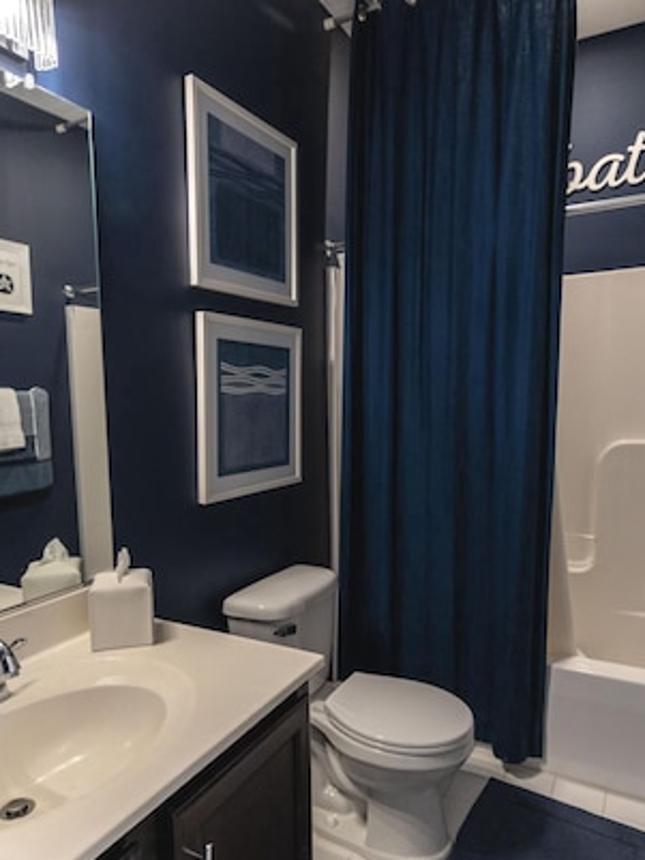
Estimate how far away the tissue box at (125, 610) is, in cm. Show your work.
Edge pixels: (130, 569), (130, 648)
True size ≈ 17.4 cm
Size in the image = 648 - 569 = 79 px
Focal length ≈ 610 px
Distance = focal length × true size / size in the image = 610 × 17.4 / 79 = 134.4 cm
